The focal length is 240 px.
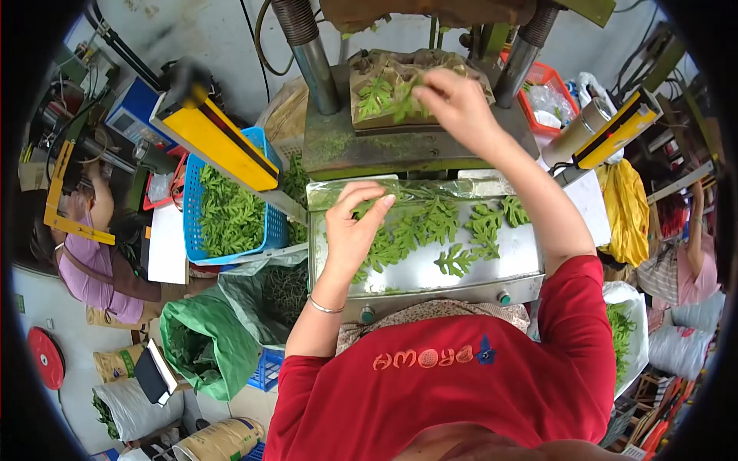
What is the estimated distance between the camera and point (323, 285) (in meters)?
0.29

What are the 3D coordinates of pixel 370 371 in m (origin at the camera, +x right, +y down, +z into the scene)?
(-0.003, 0.161, 0.237)

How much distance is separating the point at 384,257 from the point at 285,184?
1.647 ft

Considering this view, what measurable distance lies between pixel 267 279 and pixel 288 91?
0.76 m

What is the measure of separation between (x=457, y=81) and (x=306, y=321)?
35.9cm

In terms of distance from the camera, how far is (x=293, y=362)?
0.30 meters

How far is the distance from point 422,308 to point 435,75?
1.205 feet

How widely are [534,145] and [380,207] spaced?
370mm

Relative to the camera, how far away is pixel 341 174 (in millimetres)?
430

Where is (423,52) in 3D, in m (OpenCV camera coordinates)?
(0.102, -0.364, 0.373)

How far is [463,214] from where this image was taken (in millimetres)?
479

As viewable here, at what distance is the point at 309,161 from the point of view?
16.21 inches

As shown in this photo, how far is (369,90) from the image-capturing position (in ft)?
1.18

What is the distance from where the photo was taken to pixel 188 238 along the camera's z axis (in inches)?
20.46

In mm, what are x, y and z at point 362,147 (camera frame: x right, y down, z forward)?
(-20, -150, 407)

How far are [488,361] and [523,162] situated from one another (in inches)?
8.82

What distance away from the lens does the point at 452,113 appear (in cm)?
21.7

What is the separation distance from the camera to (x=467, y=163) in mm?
412
